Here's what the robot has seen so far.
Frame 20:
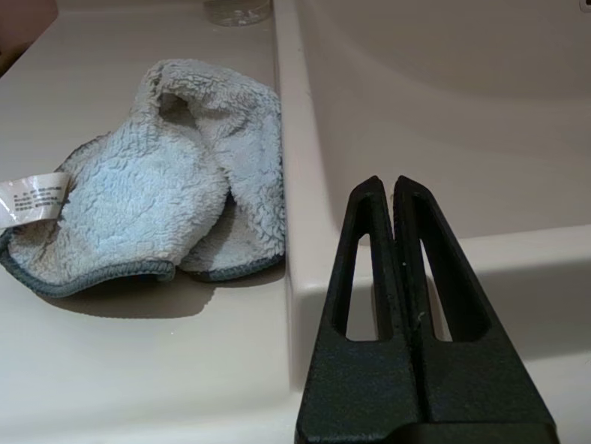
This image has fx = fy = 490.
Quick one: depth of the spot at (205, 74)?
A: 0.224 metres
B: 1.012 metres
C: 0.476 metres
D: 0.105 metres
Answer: A
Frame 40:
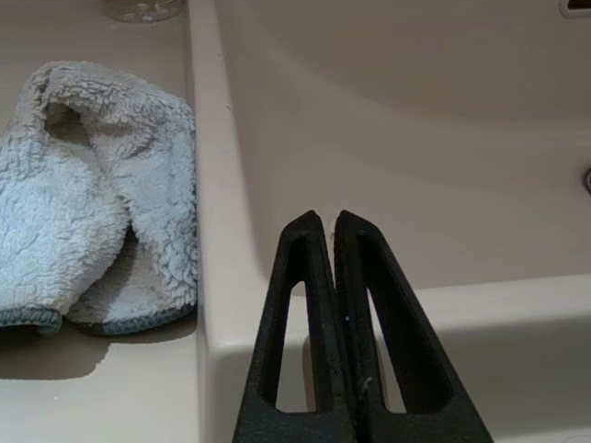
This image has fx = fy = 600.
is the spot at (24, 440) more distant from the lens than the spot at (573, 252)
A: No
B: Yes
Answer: A
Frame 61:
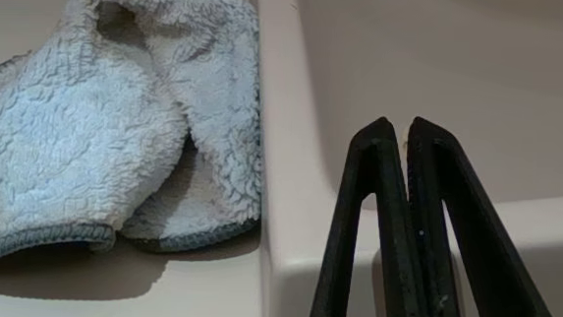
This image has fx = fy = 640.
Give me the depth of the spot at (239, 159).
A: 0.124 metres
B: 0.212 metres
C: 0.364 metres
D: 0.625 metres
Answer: B
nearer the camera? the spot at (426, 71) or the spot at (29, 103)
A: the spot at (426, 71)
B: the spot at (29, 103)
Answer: B
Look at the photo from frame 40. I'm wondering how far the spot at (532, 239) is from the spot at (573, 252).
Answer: 0.023 metres
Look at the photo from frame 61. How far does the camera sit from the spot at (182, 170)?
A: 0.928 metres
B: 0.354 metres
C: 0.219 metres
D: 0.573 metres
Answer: C
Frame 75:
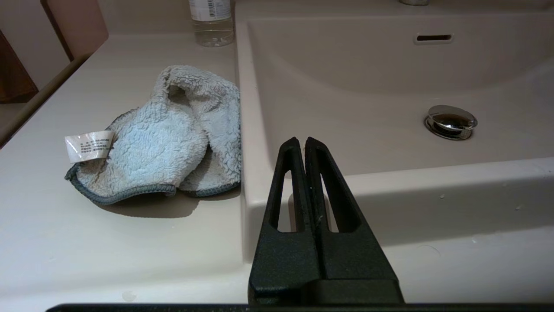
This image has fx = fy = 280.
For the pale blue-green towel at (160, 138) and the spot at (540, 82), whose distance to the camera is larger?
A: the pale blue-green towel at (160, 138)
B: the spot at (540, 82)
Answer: B
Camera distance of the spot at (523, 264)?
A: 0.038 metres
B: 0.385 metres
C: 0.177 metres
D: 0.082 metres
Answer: C
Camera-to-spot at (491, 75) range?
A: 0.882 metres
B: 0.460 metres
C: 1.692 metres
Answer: B
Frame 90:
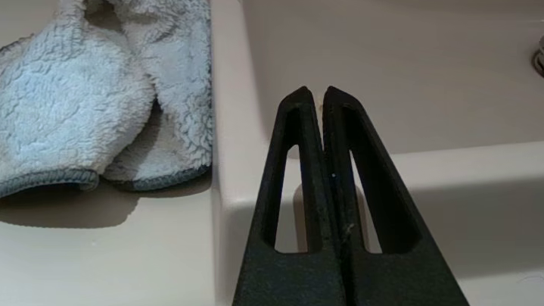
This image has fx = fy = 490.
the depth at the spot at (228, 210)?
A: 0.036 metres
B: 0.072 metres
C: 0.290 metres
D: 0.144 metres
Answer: D
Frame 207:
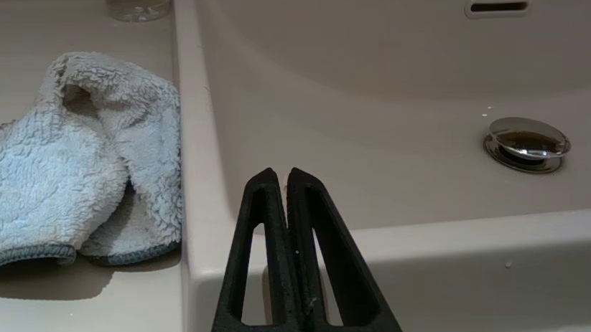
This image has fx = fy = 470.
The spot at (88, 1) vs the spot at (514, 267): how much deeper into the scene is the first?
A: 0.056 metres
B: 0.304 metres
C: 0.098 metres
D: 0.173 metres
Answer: B
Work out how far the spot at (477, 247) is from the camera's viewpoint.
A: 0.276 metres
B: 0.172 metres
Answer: B
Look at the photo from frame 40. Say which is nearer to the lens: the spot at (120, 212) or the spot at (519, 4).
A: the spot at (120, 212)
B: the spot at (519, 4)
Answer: A
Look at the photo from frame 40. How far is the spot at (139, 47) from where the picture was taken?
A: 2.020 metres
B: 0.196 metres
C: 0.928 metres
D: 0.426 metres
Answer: D
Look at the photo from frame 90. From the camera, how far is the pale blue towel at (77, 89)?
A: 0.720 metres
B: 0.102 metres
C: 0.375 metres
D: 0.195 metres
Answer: D
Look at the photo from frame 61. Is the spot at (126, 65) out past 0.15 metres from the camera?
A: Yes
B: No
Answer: A
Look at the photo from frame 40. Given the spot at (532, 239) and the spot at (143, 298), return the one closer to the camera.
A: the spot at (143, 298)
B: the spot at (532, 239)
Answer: A
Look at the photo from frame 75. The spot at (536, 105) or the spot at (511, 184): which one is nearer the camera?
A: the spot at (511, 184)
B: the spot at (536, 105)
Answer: A
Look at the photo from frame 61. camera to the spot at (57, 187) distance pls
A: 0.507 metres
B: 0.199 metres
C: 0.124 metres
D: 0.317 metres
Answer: B
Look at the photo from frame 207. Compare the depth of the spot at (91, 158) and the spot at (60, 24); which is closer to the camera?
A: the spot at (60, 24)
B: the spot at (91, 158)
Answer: B
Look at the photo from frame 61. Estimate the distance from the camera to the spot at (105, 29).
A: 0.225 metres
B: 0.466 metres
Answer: A
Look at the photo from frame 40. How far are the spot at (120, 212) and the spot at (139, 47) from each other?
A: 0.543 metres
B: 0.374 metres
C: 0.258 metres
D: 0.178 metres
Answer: C
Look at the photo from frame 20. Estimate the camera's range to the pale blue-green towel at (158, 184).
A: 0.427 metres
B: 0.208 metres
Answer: B
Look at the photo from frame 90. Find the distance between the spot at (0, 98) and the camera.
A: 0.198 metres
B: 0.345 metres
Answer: A
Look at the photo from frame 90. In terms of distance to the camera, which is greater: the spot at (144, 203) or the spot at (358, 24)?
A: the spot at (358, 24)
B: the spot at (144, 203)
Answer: A
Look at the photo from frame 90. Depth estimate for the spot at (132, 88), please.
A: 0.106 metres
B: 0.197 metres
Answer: B
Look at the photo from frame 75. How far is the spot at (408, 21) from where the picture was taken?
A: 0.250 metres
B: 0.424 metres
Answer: B
